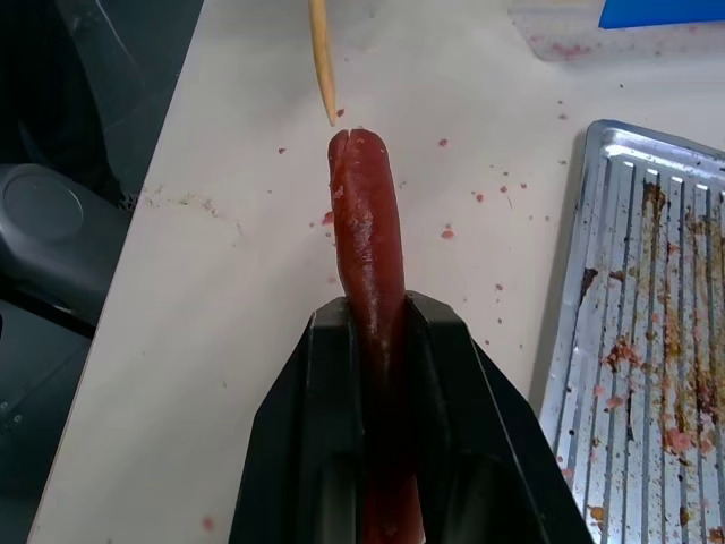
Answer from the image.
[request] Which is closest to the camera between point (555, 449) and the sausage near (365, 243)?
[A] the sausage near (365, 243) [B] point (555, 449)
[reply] [A] the sausage near (365, 243)
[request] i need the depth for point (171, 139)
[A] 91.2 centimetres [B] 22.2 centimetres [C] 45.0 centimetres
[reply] [B] 22.2 centimetres
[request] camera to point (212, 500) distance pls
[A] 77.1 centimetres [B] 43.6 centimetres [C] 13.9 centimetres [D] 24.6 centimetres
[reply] [C] 13.9 centimetres
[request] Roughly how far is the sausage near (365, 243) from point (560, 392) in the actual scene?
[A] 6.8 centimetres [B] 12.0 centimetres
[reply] [B] 12.0 centimetres
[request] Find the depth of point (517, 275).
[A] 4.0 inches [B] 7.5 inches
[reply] [B] 7.5 inches
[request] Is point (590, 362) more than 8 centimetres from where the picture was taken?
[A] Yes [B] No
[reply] [A] Yes
